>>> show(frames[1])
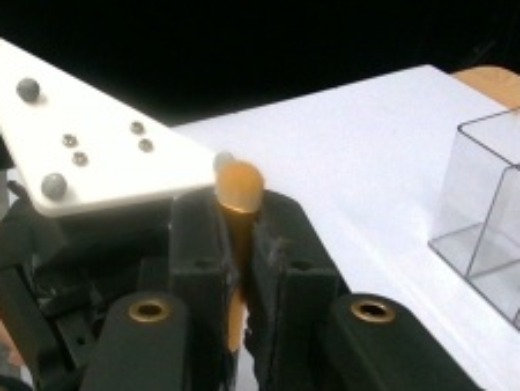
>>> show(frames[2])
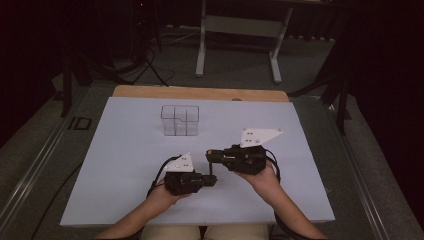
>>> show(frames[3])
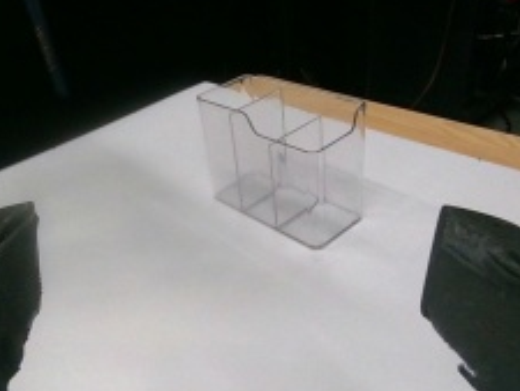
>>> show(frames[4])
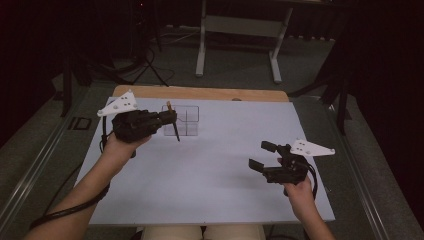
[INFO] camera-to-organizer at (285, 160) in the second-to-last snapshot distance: 0.37m.
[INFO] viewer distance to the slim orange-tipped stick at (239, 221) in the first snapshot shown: 0.09m.
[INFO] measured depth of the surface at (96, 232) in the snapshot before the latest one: 0.44m.
